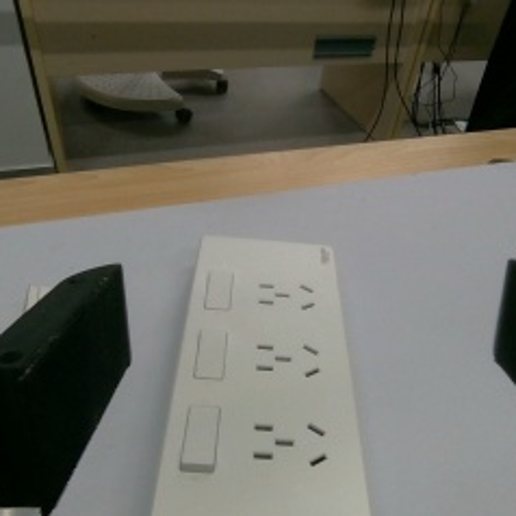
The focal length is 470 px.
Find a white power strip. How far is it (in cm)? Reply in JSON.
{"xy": [261, 460], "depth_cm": 19.5}
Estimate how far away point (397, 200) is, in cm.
39.8
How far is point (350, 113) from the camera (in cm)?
191.2
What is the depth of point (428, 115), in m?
1.750
